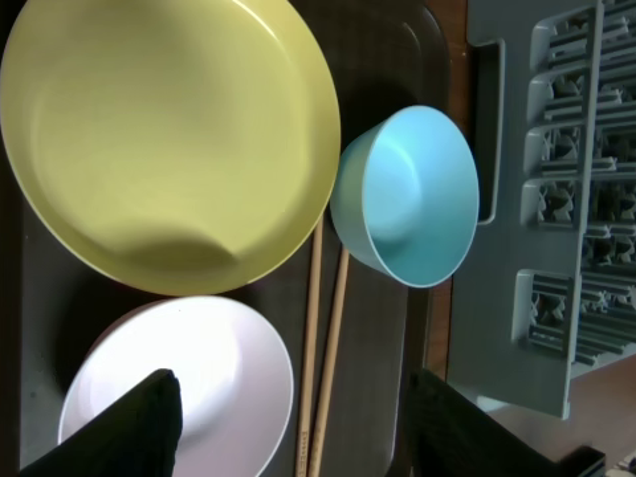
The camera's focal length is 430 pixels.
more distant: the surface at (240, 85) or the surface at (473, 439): surface at (240, 85)
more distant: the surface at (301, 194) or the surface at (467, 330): surface at (467, 330)
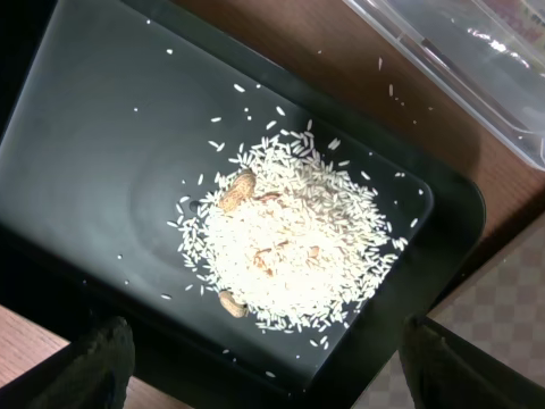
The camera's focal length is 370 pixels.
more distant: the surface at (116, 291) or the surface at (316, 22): surface at (116, 291)
